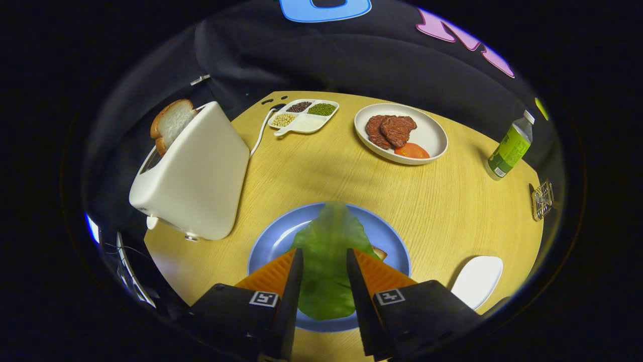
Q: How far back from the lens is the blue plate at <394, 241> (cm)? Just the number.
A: 18.7
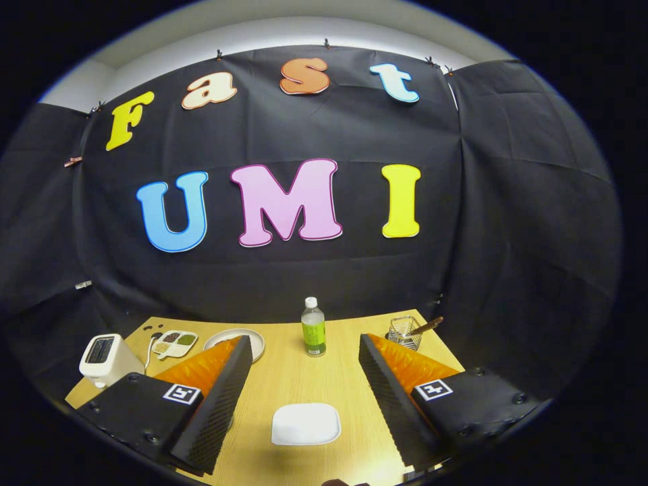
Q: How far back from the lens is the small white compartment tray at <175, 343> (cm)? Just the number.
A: 57.8
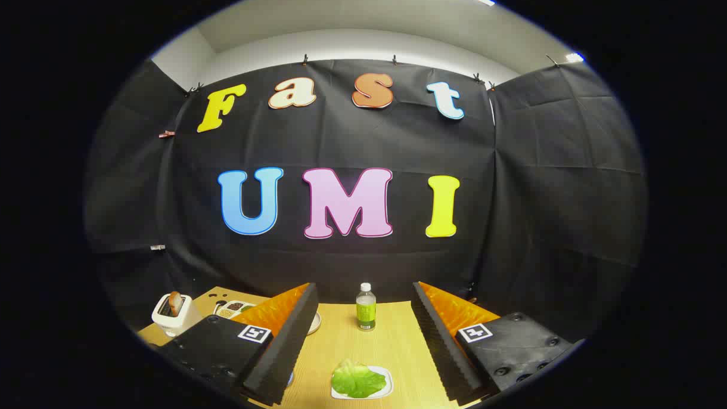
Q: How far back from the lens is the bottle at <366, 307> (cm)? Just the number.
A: 50.5
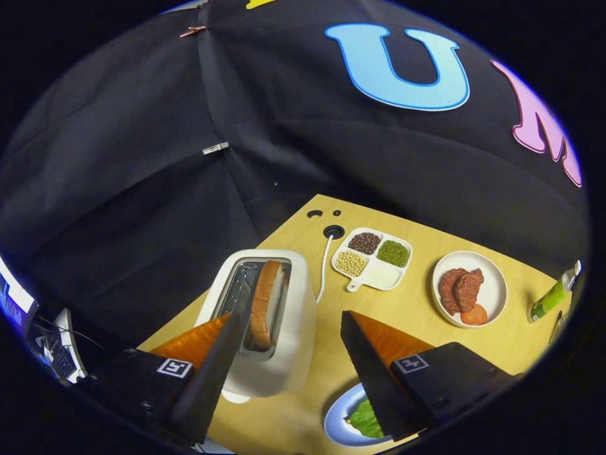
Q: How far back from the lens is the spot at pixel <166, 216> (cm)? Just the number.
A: 61.7
